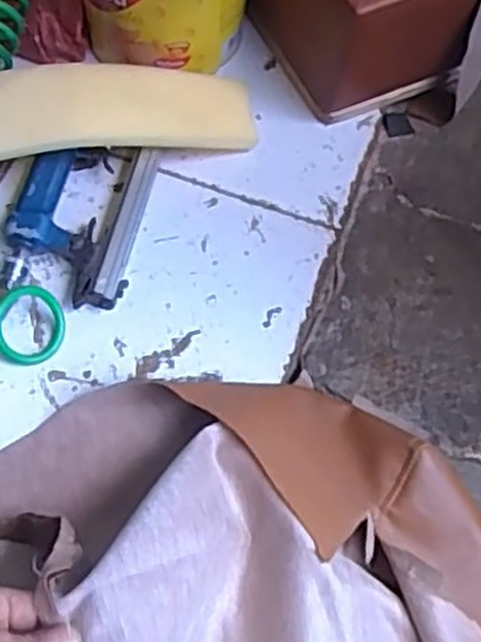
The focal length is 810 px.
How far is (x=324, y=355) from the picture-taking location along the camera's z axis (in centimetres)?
66.4

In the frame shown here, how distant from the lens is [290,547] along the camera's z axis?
53.0 centimetres

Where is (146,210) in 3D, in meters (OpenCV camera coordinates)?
(-0.081, -0.096, 0.688)

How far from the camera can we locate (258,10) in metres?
0.729

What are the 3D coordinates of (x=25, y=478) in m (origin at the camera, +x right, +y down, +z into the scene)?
(-0.158, 0.114, 0.593)

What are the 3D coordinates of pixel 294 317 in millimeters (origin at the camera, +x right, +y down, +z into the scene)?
(41, -4, 656)

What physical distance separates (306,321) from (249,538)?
19.2 centimetres

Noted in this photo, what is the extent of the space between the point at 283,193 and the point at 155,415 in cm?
22.5

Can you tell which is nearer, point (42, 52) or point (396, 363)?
point (396, 363)

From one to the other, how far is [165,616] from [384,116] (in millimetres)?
485

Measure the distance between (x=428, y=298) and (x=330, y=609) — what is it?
0.268 m

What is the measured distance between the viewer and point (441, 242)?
0.707 m

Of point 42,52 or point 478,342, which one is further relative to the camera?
point 42,52

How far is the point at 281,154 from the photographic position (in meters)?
0.717

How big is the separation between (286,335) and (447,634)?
230 millimetres

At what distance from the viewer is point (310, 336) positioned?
2.195ft

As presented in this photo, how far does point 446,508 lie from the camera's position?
1.897 feet

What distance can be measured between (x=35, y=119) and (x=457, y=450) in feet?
1.359

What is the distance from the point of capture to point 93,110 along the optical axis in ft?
2.122

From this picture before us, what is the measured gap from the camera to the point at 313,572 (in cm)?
53.0
